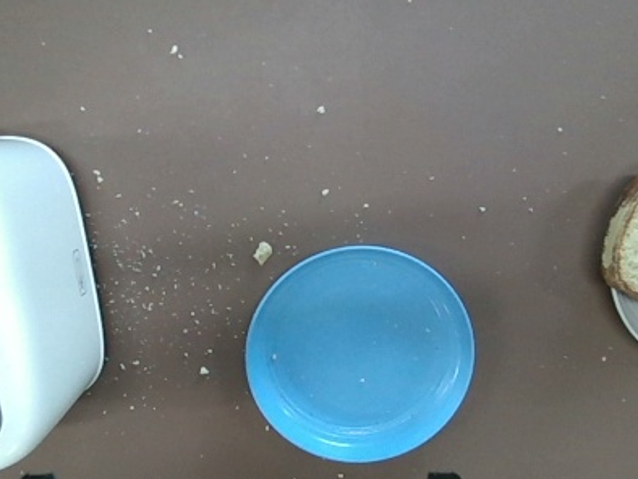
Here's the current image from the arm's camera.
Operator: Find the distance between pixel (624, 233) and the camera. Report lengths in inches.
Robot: 20.3 in
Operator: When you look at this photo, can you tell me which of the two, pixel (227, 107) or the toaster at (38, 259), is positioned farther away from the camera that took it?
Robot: Pixel (227, 107)
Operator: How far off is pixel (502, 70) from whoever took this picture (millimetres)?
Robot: 532 mm
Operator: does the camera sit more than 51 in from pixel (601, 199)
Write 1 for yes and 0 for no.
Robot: 0
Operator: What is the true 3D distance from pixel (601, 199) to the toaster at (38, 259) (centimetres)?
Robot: 46.1 cm
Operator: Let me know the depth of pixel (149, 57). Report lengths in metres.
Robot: 0.514 m
